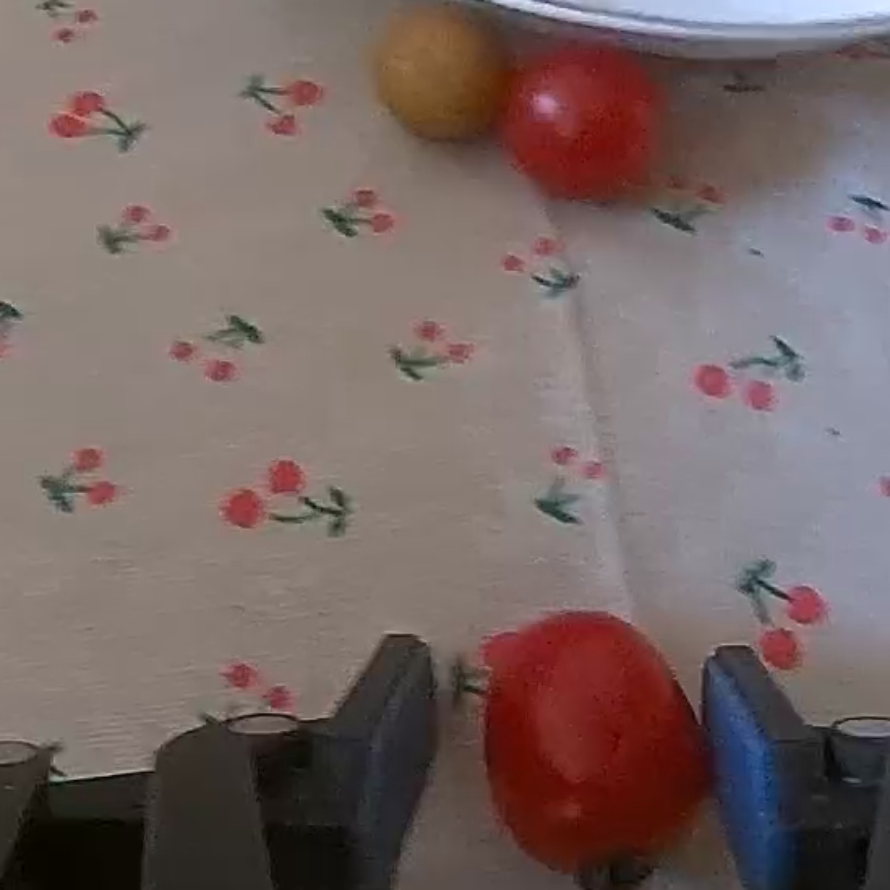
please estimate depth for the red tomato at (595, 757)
Approx. 5.4 inches.
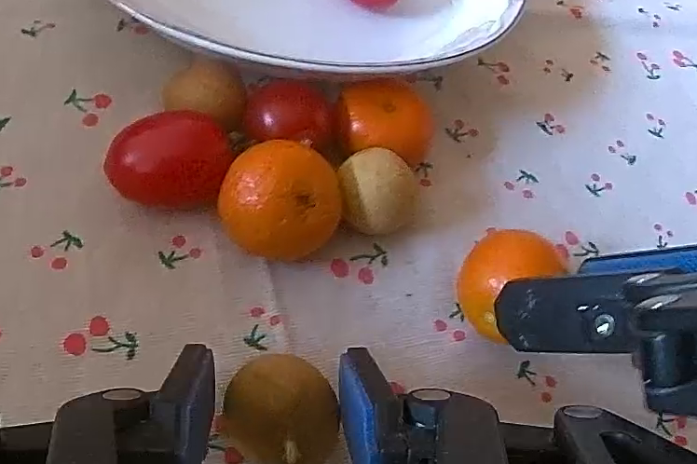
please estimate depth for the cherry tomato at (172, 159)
Approx. 7.6 inches.
